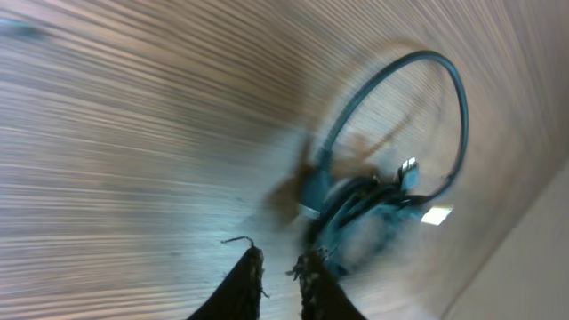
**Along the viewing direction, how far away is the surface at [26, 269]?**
Approximately 0.130 meters

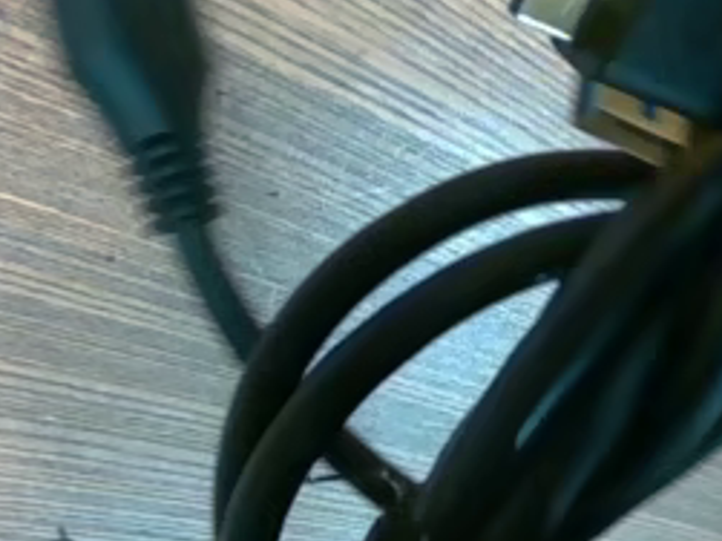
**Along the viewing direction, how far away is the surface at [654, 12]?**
Approximately 0.082 meters

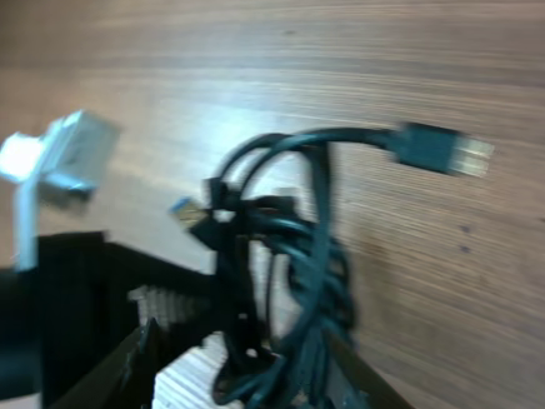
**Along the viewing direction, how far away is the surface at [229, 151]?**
Approximately 0.406 meters

